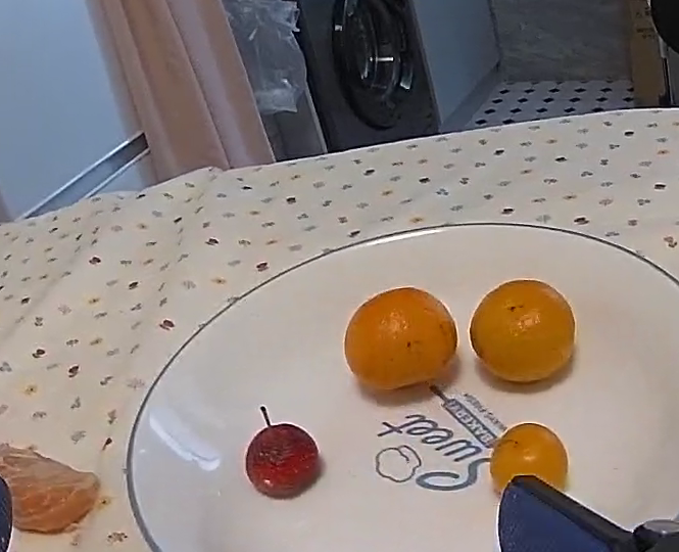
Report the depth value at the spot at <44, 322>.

42.2 cm

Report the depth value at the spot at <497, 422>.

27.0 cm

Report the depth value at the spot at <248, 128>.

140.0 cm

